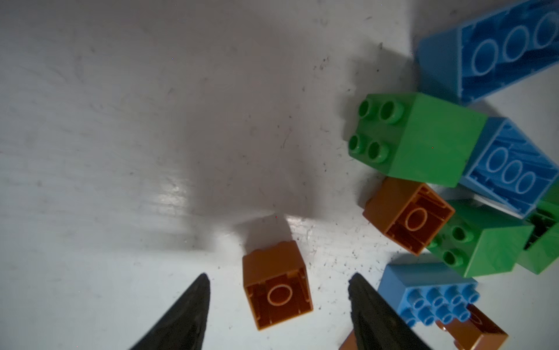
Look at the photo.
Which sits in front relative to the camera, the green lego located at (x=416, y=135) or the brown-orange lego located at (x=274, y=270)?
That's the green lego.

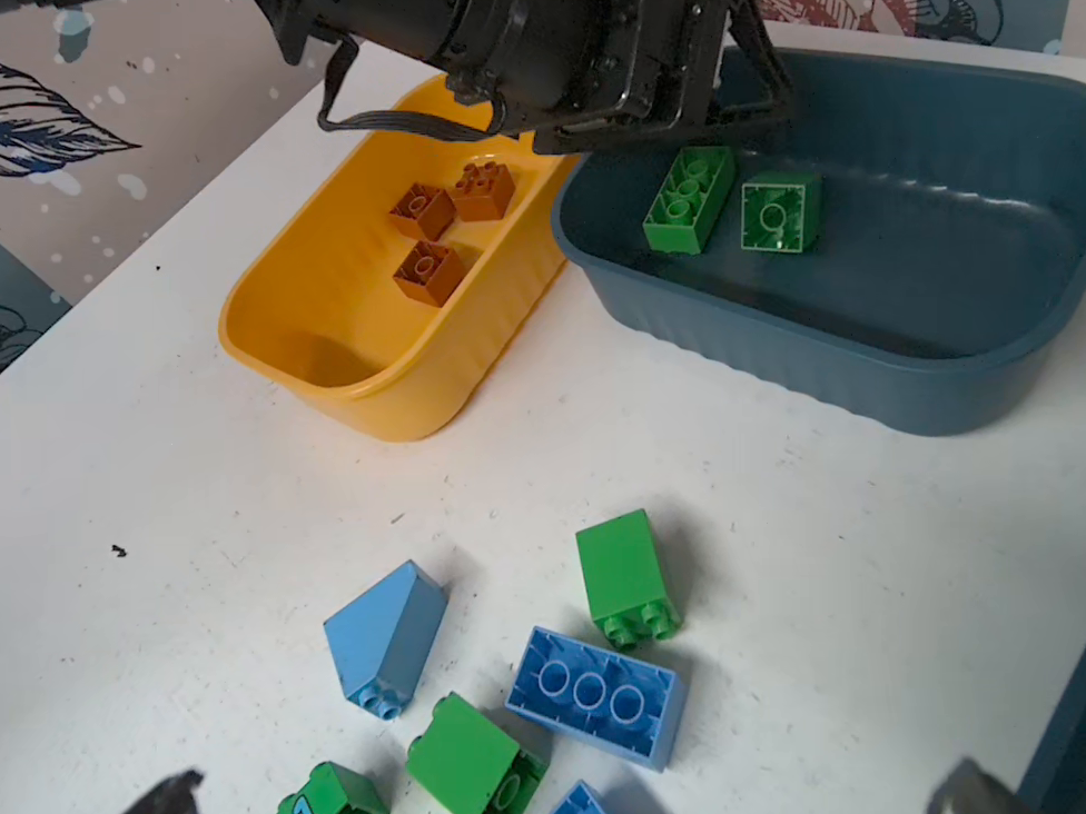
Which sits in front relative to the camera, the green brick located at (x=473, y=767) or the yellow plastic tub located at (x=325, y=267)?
That's the green brick.

